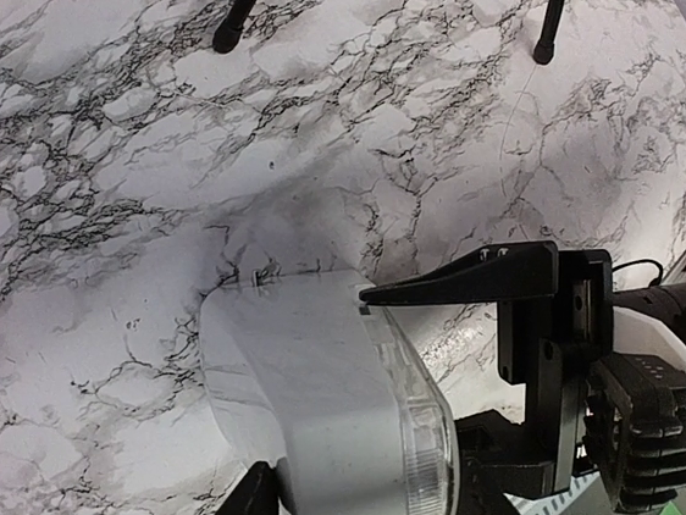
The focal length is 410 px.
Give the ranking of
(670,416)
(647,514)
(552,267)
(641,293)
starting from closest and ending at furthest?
(670,416) → (552,267) → (641,293) → (647,514)

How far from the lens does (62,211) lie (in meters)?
0.242

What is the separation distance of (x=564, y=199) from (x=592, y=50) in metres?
0.186

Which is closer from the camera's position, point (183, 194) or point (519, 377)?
point (519, 377)

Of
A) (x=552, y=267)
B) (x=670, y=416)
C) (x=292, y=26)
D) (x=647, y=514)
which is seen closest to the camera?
(x=670, y=416)

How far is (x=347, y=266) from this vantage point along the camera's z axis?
0.925 ft

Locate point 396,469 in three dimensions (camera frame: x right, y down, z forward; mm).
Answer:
(11, 45, 80)

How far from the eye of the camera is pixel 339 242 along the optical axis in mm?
281

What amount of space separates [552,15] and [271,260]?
0.962 ft

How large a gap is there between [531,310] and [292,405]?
13.4 cm

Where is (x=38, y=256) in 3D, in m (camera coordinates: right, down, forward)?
(-0.215, -0.002, 0.237)

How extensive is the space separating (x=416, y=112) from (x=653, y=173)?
0.288 metres

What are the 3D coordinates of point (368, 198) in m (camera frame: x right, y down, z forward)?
(0.017, -0.041, 0.287)

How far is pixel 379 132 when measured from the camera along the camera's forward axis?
0.953ft

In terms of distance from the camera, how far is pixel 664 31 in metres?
0.384

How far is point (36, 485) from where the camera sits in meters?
0.224

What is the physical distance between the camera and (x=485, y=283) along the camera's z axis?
149 mm

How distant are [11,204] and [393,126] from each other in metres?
0.291

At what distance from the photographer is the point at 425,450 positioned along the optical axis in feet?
0.267

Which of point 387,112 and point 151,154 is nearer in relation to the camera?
point 151,154

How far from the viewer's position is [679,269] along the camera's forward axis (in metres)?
0.362

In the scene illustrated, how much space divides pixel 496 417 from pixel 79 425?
0.273m

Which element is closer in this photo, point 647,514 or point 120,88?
point 120,88
